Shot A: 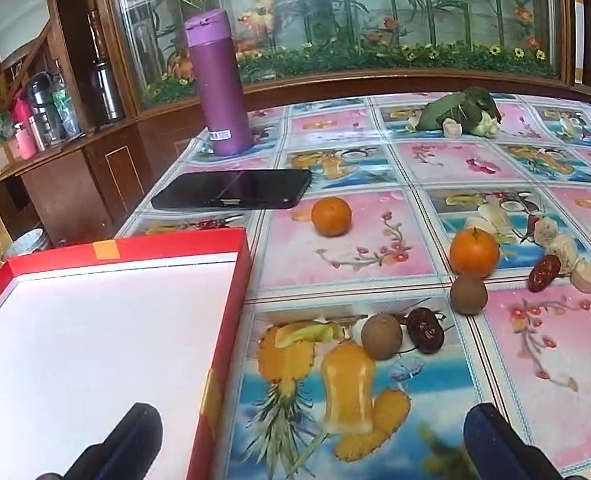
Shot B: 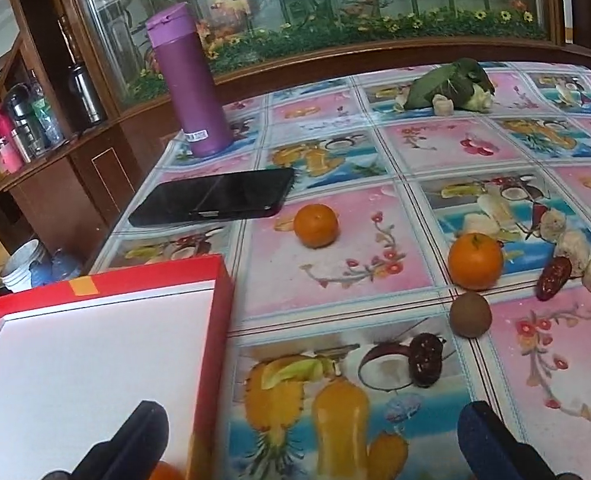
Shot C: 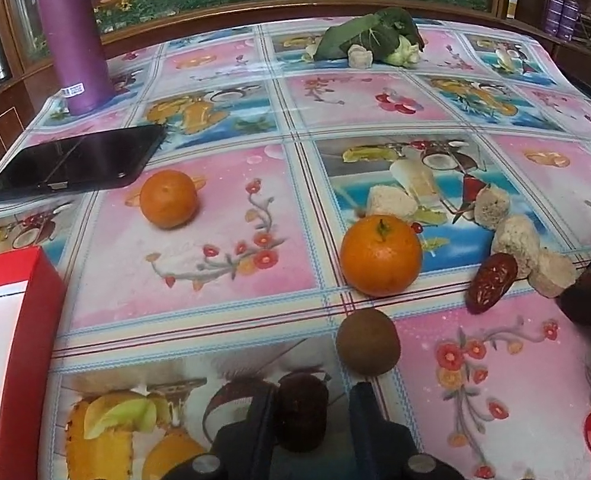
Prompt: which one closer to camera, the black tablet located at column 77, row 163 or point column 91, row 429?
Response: Point column 91, row 429

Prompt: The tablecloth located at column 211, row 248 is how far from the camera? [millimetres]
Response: 181 millimetres

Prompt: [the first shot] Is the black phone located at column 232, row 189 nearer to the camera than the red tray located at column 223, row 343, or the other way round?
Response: The red tray

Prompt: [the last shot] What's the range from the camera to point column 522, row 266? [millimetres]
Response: 145 millimetres

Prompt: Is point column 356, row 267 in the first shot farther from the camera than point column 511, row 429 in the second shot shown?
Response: Yes

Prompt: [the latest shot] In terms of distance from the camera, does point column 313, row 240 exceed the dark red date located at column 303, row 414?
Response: Yes

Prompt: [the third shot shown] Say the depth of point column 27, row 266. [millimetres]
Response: 150 millimetres

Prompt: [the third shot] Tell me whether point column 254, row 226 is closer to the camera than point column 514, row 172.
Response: Yes

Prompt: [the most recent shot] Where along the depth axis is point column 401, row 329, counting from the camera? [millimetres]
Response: 141 millimetres

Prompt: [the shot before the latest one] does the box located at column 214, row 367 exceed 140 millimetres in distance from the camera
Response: Yes

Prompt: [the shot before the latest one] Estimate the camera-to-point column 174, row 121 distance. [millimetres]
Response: 1310 millimetres

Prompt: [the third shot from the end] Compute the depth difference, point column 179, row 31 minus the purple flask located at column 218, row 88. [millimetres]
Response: 761 millimetres

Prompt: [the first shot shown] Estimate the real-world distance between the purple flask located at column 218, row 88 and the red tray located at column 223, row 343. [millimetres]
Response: 407 millimetres

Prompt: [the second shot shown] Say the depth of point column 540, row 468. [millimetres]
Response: 57 millimetres

